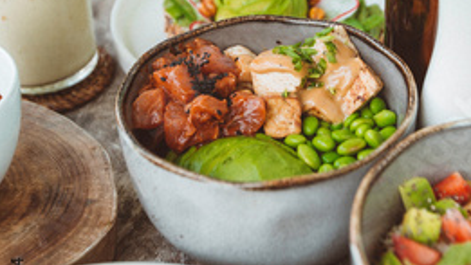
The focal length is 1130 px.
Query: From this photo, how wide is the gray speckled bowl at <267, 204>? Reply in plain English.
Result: 0.158 m, roughly.
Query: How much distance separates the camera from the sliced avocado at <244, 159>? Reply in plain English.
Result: The depth is 0.632 m.
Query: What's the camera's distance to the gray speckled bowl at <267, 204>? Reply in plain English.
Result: Around 0.594 m.
